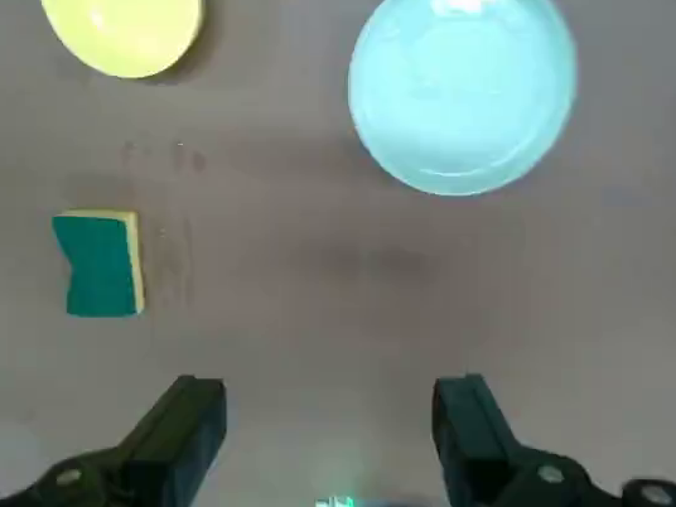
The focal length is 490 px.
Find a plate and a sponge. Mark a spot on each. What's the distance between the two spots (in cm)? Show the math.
Plate: pixel (462, 72), depth ≈ 41.2 cm
Sponge: pixel (97, 238), depth ≈ 44.4 cm
Offset across the image ≈ 35.6 cm
Depth offset = 44.4 - 41.2 = 3.2 cm
Distance = √(offset across the image² + depth offset²) = √(35.6² + 3.2²) = 35.7 cm
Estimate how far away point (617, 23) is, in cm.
39.6
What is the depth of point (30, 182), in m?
0.460
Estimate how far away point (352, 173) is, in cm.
44.6
